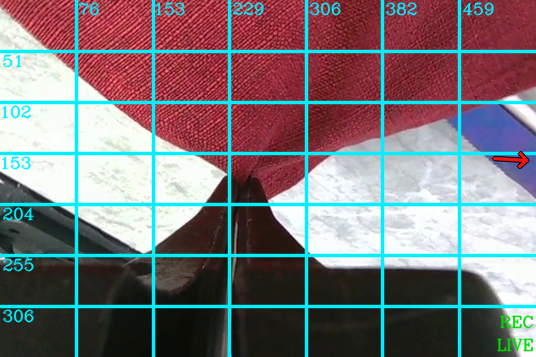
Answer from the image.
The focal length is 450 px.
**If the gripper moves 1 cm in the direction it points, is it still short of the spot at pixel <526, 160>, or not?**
yes

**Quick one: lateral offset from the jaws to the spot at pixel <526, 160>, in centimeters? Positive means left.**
-11.2

